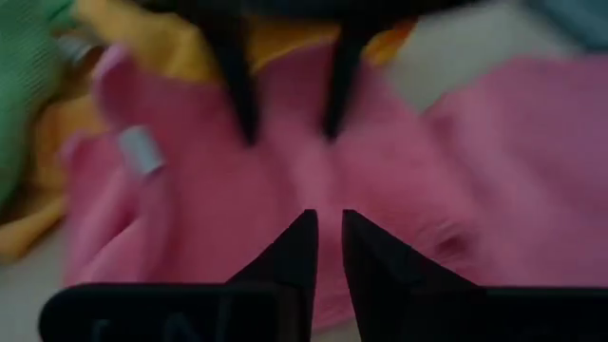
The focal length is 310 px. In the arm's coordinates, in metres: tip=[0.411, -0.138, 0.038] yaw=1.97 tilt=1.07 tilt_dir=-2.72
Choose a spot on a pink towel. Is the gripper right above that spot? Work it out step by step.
Pink towel: at (324, 205)
Going straight down, the gripper lands at: (332, 261)
Error right in the image ~ -0.002 m
Error up in the image ~ 0.026 m
Image right, in the arm's axes = (cos(yaw), sin(yaw)) = (cos(1.97), sin(1.97)) = (-0.389, 0.921)
Image up, in the arm's axes = (-sin(yaw), cos(yaw)) = (-0.921, -0.389)
Move = error right * image right + error up * image up = -0.002 * (-0.389, 0.921) + 0.026 * (-0.921, -0.389) = (-0.023, -0.012) m
Target = tip + move = (0.411, -0.138) + (-0.023, -0.012) = (0.388, -0.150) m
Length of the move = sqrt((-0.023)**2 + (-0.012)**2) = 0.026 m
Lined up (within 0.02 m)? 0.026 >= 0.02, so no
